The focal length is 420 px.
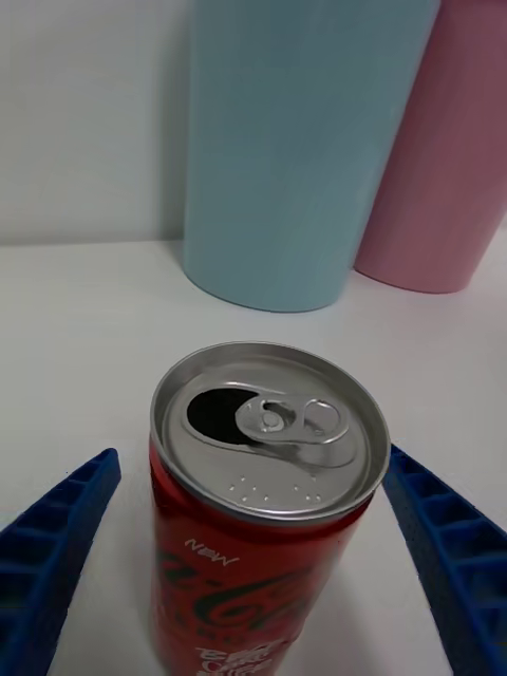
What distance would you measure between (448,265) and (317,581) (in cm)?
34.8

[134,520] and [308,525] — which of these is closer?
[308,525]

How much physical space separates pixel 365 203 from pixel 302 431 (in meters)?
0.255

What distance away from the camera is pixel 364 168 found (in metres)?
0.279

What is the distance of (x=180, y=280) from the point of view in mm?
346

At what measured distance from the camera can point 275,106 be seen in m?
0.242

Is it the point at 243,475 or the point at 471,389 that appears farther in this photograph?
the point at 471,389

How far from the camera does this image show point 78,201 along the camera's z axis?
36.0cm

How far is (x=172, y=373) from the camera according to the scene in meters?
0.099

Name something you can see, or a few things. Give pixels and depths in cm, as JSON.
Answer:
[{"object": "can", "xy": [263, 508], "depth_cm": 7.5}]

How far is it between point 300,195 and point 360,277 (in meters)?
0.152

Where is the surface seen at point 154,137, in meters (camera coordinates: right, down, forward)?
(-0.084, -0.175, 0.357)

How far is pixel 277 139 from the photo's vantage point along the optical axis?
0.253 metres

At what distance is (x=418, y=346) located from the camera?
315mm

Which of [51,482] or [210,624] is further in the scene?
[51,482]

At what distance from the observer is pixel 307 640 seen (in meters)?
0.143

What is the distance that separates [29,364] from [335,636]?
0.206 metres

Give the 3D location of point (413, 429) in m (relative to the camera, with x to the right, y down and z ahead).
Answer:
(0.093, 0.052, 0.239)
